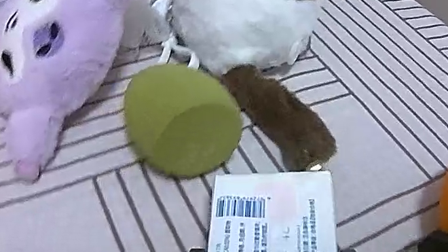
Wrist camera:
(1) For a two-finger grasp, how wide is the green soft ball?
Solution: ~1.7 in.
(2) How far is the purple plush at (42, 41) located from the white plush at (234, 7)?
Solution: ~3.3 in.
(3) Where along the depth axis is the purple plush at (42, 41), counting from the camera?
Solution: ~7.6 in.
